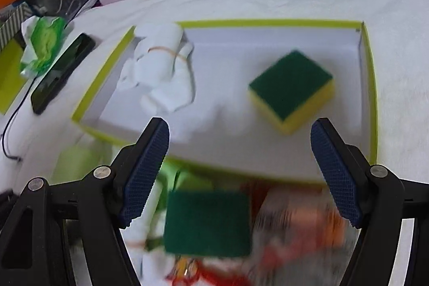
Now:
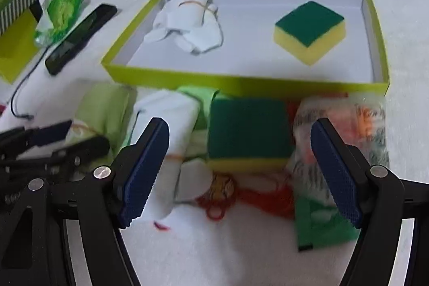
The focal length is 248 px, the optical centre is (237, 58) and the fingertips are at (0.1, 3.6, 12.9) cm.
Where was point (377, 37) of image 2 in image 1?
[370, 99]
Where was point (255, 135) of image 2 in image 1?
[212, 234]
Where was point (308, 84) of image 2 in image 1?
[277, 177]
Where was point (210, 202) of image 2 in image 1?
[175, 277]
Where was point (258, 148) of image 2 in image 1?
[214, 247]
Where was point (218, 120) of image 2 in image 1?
[176, 215]
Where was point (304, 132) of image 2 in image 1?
[262, 238]
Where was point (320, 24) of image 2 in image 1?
[302, 88]
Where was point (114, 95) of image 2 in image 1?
[86, 161]
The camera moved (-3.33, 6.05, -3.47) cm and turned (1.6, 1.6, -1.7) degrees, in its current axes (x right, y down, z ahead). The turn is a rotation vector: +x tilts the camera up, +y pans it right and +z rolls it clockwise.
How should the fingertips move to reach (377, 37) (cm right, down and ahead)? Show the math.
Same point in image 1: (370, 99)
Lens distortion: too large to triangulate
Estimated depth ≈ 19.7 cm
Right of the camera ≈ 12.6 cm
Down from the camera ≈ -1.9 cm
From the fingertips = (right, down, depth) − fingertips = (12.6, -1.9, 19.7) − (0.1, 3.6, 12.9) = (12.5, -5.5, 6.8) cm
Is that point where the fingertips would close? no
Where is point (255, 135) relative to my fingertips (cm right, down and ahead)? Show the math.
Same point in image 1: (212, 234)
Lens distortion: too large to triangulate
Estimated depth ≈ 15.4 cm
Right of the camera ≈ 1.1 cm
Down from the camera ≈ 5.0 cm
From the fingertips = (right, down, depth) − fingertips = (1.1, 5.0, 15.4) − (0.1, 3.6, 12.9) = (1.0, 1.4, 2.5) cm
Is that point where the fingertips would close? no
